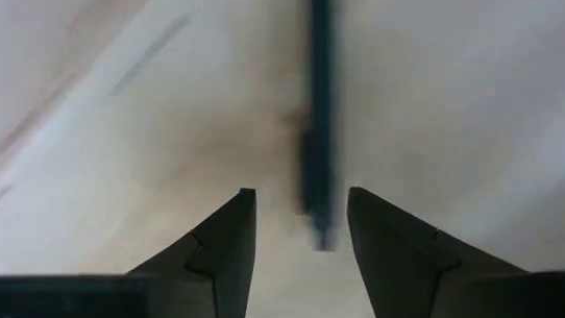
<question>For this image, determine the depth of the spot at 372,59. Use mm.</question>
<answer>Approximately 111 mm.</answer>
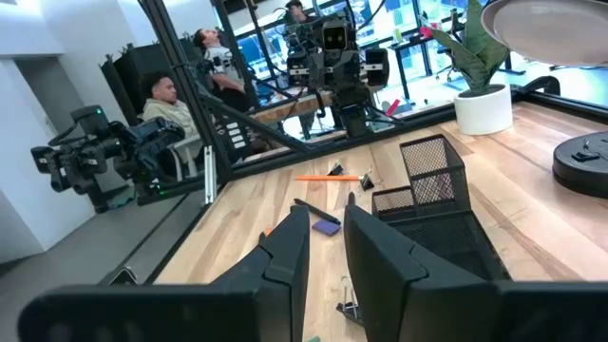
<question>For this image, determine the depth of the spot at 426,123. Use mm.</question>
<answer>Approximately 706 mm.</answer>
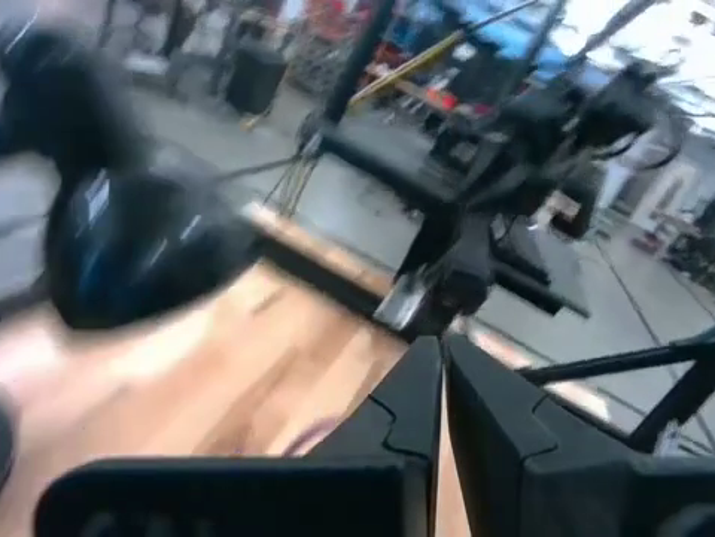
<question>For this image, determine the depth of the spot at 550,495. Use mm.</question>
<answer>Approximately 49 mm.</answer>
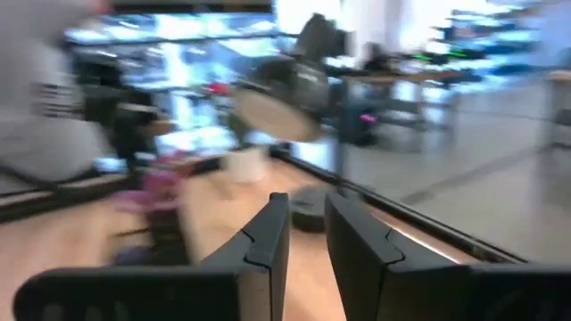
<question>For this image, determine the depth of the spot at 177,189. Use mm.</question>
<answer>Approximately 354 mm.</answer>
